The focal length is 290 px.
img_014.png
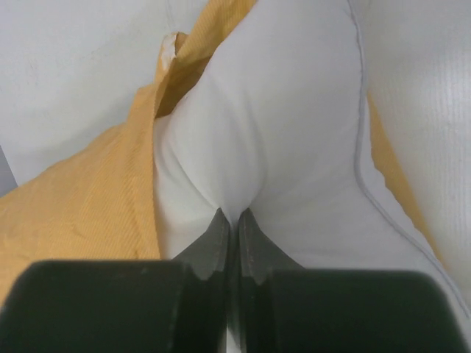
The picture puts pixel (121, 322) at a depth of 3 cm.
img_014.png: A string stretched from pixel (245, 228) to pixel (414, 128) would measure 20 cm.
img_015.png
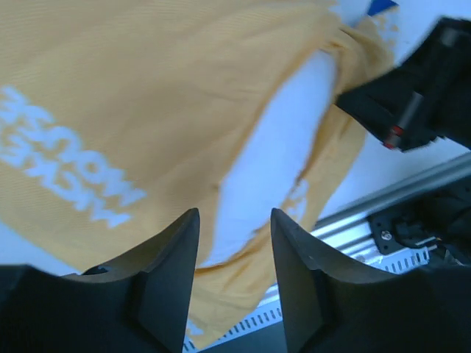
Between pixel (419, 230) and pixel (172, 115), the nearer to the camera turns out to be pixel (172, 115).
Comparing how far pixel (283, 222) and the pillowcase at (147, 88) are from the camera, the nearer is pixel (283, 222).
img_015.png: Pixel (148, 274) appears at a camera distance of 7 cm.
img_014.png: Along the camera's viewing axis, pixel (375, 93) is 24 cm out.
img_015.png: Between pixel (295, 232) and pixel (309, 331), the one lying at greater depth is pixel (295, 232).
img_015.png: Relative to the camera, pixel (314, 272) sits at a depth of 7 cm.
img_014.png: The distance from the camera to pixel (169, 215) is 17 cm.
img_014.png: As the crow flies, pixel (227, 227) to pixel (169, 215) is 7 cm.
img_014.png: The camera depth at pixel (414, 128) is 23 cm.
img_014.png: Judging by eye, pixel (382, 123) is 24 cm from the camera.
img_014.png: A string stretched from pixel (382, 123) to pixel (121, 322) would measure 26 cm.
